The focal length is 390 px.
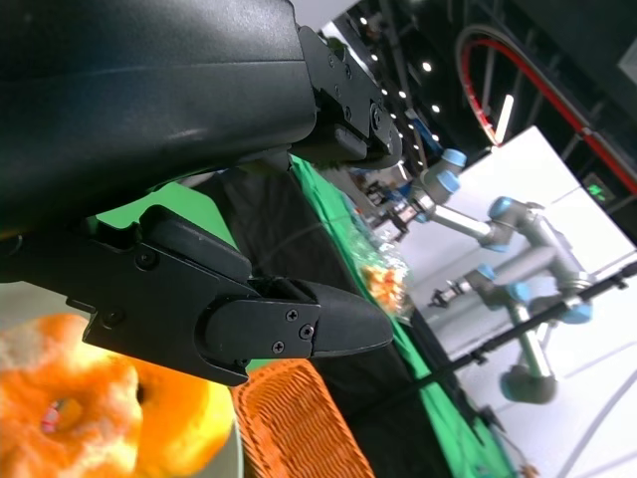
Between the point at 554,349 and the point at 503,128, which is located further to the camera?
the point at 503,128

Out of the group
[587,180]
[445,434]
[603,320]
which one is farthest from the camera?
[587,180]

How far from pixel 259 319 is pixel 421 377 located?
931 mm

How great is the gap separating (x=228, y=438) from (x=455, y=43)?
5789 mm

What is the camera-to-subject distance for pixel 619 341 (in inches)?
68.94

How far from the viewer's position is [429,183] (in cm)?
126.1

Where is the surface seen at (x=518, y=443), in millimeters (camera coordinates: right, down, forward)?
(907, 960, 1810)

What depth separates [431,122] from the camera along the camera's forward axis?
5.870 meters

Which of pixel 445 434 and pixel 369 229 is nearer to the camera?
pixel 445 434

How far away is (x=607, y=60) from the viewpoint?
10.689 ft

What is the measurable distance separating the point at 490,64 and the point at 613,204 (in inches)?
88.51

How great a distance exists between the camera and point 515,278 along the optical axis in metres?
1.738

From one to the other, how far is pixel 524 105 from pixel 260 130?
5.546 meters

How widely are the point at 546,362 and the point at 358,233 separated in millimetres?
906

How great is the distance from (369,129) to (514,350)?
2.026 m

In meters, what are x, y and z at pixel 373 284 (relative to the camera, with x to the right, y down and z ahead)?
(0.132, 0.122, 1.067)

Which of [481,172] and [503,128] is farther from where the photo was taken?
[503,128]

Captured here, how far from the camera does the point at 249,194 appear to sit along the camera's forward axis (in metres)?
1.188

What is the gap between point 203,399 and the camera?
0.841 feet

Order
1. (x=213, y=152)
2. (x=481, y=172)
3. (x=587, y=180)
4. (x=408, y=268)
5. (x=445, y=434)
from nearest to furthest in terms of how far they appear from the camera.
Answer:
1. (x=213, y=152)
2. (x=445, y=434)
3. (x=408, y=268)
4. (x=481, y=172)
5. (x=587, y=180)

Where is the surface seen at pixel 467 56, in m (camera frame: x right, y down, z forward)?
(1.865, -2.409, 5.074)

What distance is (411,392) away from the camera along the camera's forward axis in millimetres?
929

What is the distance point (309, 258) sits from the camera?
1.097 meters
